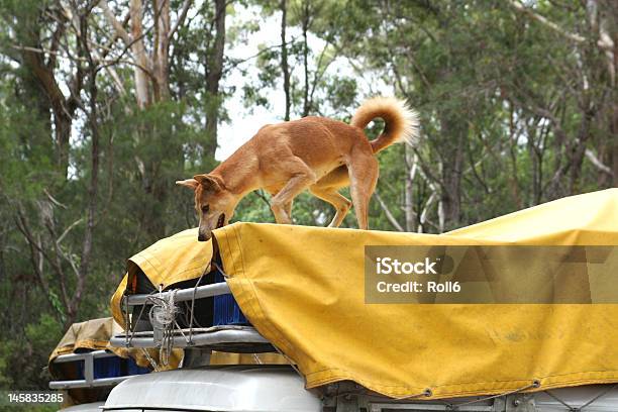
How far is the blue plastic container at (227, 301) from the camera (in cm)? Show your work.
Edges: (217, 270), (217, 326)
True span ≈ 23.8 cm
Span in pixels = 326 − 270 = 56 px
Focal length ≈ 1920 px
Depth = focal length × true span / span in pixels = 1920 × 23.8 / 56 = 816.0 cm
